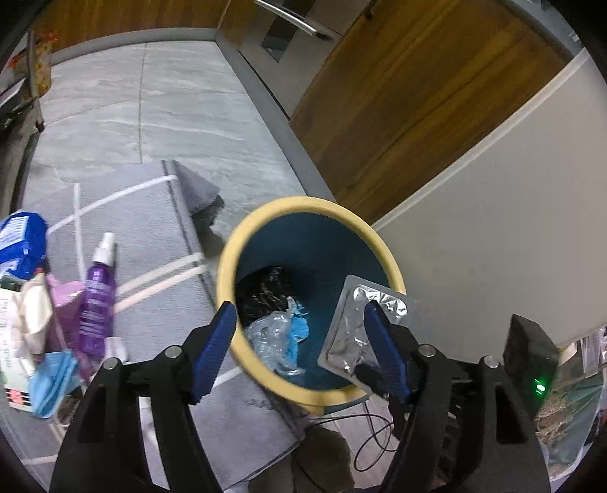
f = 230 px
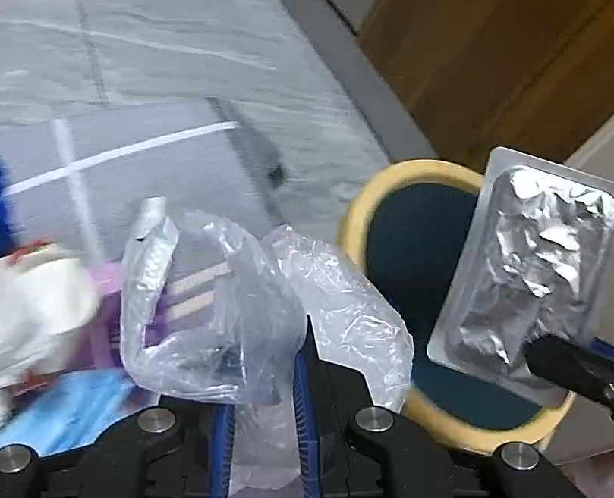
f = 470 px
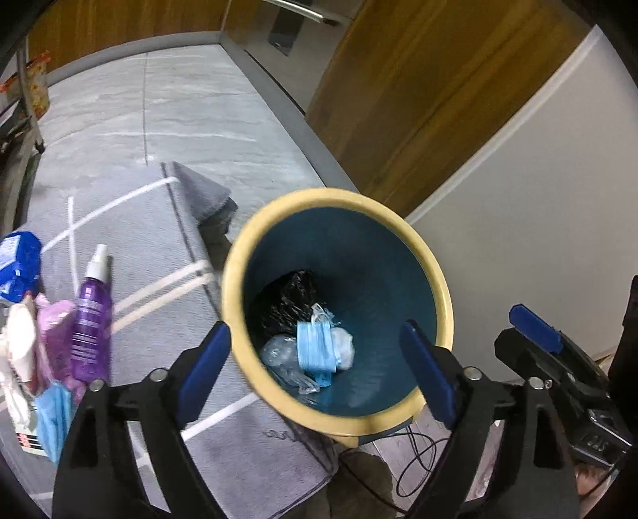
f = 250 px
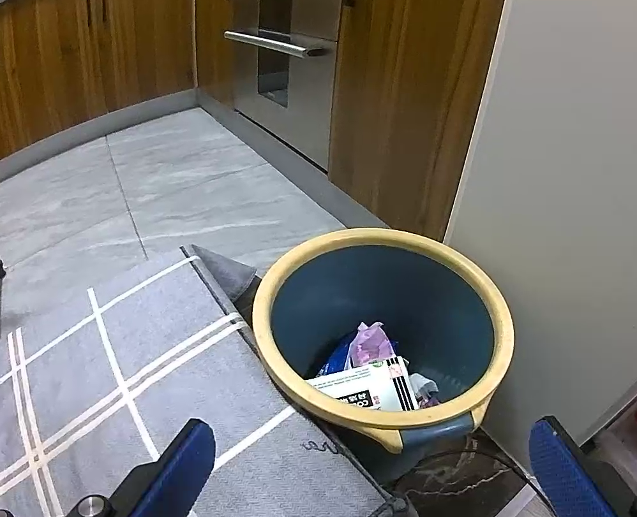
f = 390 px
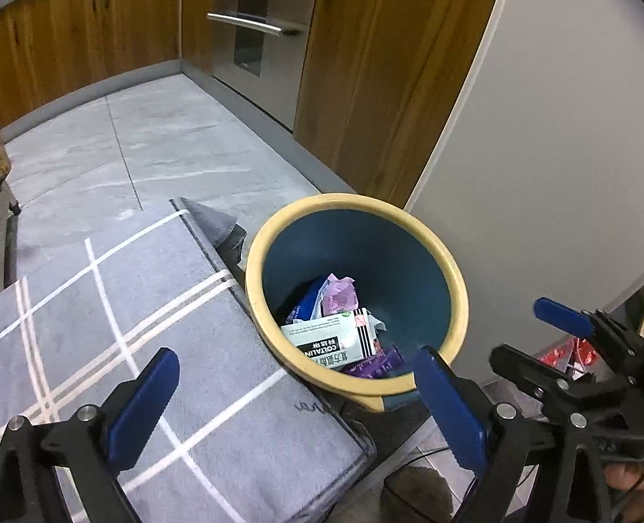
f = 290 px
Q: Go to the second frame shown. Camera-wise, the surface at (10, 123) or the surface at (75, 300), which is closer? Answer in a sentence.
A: Weighing the surface at (10, 123) against the surface at (75, 300) for camera distance, the nearer is the surface at (75, 300).
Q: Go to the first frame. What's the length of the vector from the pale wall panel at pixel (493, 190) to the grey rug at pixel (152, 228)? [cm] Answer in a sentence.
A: Measured in 3D, the distance from the pale wall panel at pixel (493, 190) to the grey rug at pixel (152, 228) is 41 centimetres.
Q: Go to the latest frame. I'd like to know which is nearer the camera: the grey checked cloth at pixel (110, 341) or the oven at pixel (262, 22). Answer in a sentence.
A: Between the grey checked cloth at pixel (110, 341) and the oven at pixel (262, 22), the one that comes first in depth is the grey checked cloth.
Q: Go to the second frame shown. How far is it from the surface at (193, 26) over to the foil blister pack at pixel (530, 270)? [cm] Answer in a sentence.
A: The surface at (193, 26) and the foil blister pack at pixel (530, 270) sit about 80 centimetres from each other.
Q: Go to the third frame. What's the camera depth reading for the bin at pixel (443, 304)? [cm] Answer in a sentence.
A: The camera is separated from the bin at pixel (443, 304) by 27 centimetres.
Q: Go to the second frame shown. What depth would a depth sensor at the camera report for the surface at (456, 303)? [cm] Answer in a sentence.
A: The camera depth at the surface at (456, 303) is 19 centimetres.
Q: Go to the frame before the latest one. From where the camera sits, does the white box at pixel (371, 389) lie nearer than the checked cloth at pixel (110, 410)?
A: no
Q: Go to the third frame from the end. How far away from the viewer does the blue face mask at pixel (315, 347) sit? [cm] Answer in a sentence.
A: The camera is separated from the blue face mask at pixel (315, 347) by 35 centimetres.
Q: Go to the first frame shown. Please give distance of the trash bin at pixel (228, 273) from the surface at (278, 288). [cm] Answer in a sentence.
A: Taking depth into account, the trash bin at pixel (228, 273) and the surface at (278, 288) are 22 centimetres apart.
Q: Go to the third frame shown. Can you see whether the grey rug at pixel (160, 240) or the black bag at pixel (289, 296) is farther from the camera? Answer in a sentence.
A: Between the black bag at pixel (289, 296) and the grey rug at pixel (160, 240), the one that lies farther from the camera is the black bag.
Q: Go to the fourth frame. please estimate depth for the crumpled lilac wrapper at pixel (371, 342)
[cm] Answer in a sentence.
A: The camera is separated from the crumpled lilac wrapper at pixel (371, 342) by 46 centimetres.
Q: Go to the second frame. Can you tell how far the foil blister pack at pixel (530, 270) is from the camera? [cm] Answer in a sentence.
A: The range from the camera to the foil blister pack at pixel (530, 270) is 17 centimetres.
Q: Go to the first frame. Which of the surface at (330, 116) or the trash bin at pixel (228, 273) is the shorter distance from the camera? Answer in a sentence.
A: In the depth comparison of the surface at (330, 116) and the trash bin at pixel (228, 273), the closer one is the trash bin at pixel (228, 273).
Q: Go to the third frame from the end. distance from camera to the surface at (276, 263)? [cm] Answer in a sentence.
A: The surface at (276, 263) appears at a camera distance of 34 centimetres.
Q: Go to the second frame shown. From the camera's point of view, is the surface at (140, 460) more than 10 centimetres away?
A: no
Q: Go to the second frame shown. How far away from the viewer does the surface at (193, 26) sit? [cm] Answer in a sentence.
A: Relative to the camera, the surface at (193, 26) sits at a depth of 78 centimetres.
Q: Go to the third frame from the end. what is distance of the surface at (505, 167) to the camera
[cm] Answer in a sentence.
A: The surface at (505, 167) lies at roughly 19 centimetres from the camera.
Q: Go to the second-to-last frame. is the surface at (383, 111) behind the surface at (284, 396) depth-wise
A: yes
